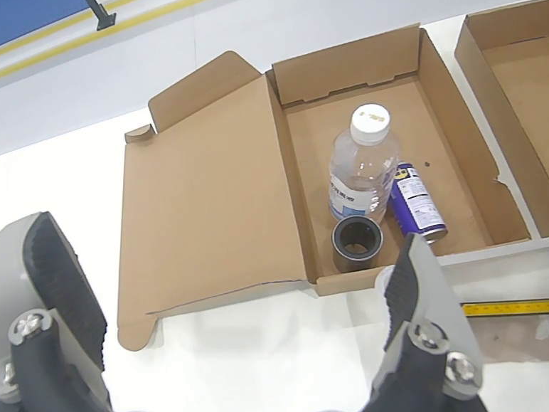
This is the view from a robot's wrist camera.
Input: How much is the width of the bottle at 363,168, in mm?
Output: 59mm
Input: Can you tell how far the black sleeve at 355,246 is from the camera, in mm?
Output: 372mm
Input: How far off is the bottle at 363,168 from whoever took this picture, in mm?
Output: 303mm
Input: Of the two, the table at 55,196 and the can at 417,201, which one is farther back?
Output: the table
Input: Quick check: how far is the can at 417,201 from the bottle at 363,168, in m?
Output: 0.116m
